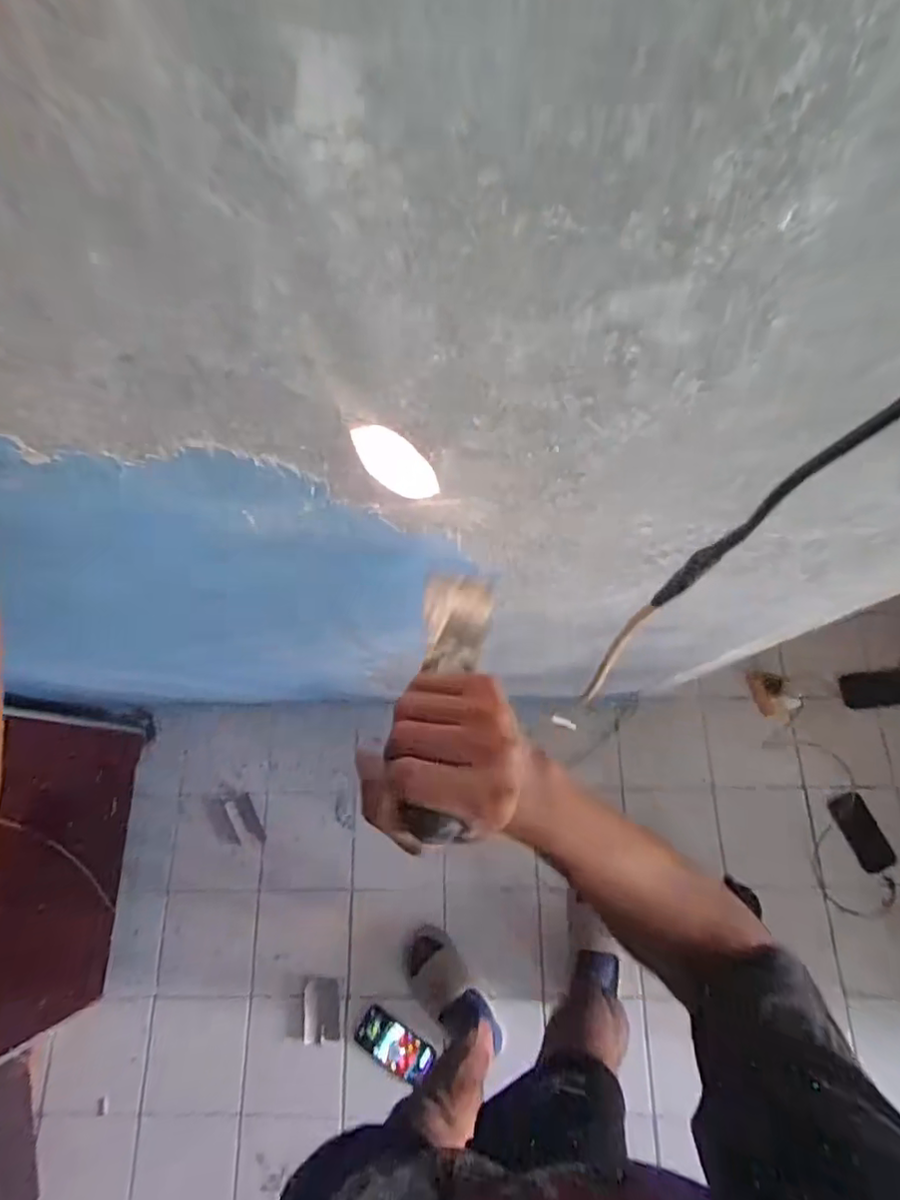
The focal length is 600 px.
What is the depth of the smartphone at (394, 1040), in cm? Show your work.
Opposite edges: (359, 1019), (427, 1072)
Physical span across the view ≈ 18.0 cm
Apparent span = √((427 − 359)² + (1072 − 1019)²) = 86 px
Depth = focal length × physical span ÷ apparent span = 600 × 18.0 ÷ 86 = 125.6 cm
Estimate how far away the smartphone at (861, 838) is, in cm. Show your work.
Opposite edges: (839, 793), (884, 871)
Physical span across the view ≈ 19.9 cm
Apparent span = √((884 − 839)² + (871 − 793)²) = 90 px
Depth = focal length × physical span ÷ apparent span = 600 × 19.9 ÷ 90 = 132.7 cm
